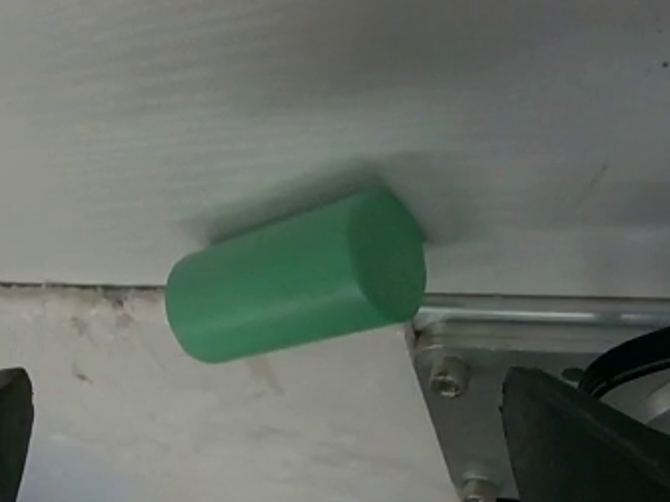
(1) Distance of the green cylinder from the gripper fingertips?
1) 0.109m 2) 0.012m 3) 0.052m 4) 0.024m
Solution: 4
